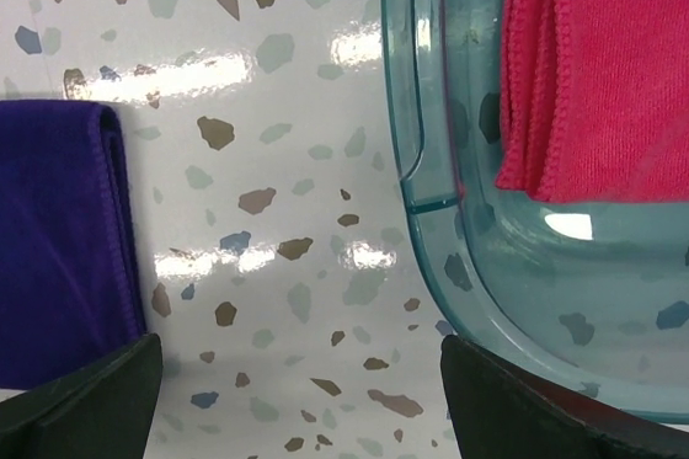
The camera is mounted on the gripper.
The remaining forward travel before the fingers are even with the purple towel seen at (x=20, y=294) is 4 inches.
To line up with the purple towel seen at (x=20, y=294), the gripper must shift left.
